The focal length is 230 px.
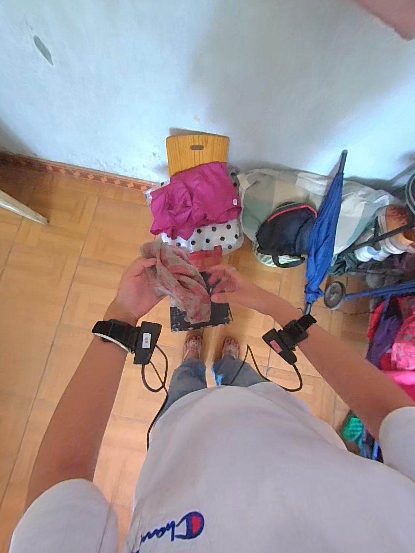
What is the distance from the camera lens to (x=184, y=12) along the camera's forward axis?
0.573m

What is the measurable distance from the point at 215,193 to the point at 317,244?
498 mm

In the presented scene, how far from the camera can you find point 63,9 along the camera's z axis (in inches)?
22.92

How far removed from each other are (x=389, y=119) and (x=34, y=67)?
116.2cm

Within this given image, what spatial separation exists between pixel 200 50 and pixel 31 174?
46.37 inches

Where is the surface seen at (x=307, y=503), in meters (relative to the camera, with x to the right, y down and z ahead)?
(0.083, 0.190, 0.195)

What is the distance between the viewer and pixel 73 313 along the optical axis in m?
1.347

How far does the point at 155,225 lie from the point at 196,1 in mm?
666

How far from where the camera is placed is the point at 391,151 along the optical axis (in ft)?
2.668

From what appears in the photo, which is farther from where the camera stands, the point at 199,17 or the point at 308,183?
the point at 308,183

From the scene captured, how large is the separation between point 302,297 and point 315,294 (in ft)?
0.494

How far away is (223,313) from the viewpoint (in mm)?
1073

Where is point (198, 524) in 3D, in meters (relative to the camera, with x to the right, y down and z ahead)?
(-0.007, 0.195, 0.184)

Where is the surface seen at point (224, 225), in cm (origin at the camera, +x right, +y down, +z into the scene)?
(7.7, -22.9, 104.7)

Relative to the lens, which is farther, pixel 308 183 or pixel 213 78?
pixel 308 183

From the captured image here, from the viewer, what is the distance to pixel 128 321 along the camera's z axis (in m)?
0.392

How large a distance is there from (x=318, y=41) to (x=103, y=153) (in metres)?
0.984

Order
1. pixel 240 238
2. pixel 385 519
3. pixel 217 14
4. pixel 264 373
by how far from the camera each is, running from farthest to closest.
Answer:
pixel 264 373 → pixel 240 238 → pixel 217 14 → pixel 385 519

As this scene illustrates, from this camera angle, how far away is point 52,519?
0.739 feet

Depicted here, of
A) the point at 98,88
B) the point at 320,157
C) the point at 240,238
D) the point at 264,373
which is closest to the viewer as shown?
the point at 98,88

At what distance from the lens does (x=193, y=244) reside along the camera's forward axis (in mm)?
1067

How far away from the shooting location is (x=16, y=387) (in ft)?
4.634

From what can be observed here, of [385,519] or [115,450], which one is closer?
[385,519]
